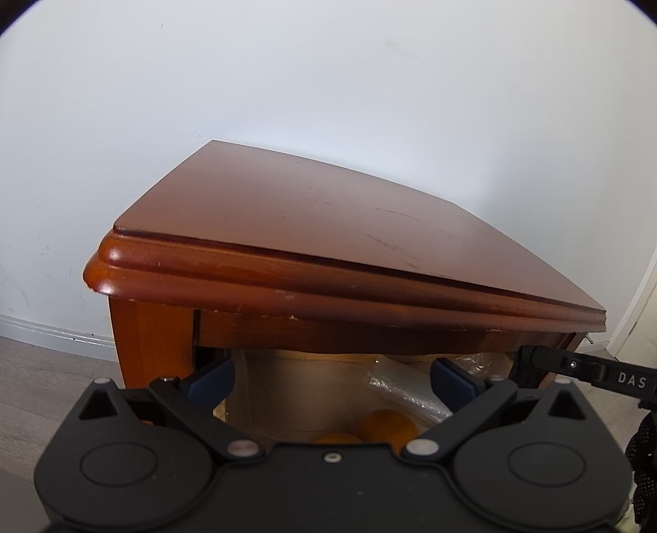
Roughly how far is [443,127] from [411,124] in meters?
0.066

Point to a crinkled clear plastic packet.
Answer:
(406, 393)

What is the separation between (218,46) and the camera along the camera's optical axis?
0.366 meters

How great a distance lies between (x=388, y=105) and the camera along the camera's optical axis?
461 millimetres

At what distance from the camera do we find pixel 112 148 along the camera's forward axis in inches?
15.58

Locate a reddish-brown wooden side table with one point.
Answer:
(328, 229)

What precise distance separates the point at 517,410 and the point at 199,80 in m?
0.549

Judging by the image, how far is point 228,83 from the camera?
0.404m

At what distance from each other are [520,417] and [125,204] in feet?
1.963

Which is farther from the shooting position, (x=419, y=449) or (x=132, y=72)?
(x=132, y=72)

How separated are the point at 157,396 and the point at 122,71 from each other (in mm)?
547

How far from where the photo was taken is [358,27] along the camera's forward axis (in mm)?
396

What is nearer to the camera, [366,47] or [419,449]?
[419,449]

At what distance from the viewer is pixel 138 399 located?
7.6cm

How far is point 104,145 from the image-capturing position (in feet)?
1.268

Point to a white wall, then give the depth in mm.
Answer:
[328, 82], 435 mm

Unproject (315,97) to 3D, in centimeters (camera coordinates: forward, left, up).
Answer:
(44.5, 2.7, 29.8)

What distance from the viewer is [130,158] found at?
416 millimetres

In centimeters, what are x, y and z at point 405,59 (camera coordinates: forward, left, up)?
(42.7, -12.9, 38.5)
